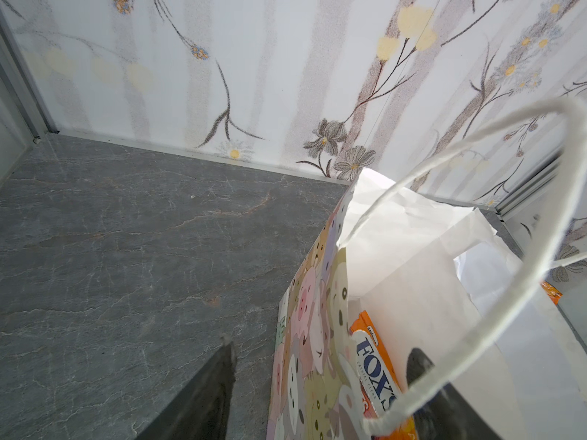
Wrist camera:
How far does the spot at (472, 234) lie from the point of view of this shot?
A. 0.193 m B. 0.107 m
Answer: A
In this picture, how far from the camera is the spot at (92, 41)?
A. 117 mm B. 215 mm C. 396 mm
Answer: C
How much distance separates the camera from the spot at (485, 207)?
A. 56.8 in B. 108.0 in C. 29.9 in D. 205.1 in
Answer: C
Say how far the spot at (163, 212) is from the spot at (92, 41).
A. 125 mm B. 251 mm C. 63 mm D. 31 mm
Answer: B
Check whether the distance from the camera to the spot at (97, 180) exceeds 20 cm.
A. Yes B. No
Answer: A
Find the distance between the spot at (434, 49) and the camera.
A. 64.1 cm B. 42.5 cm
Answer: B
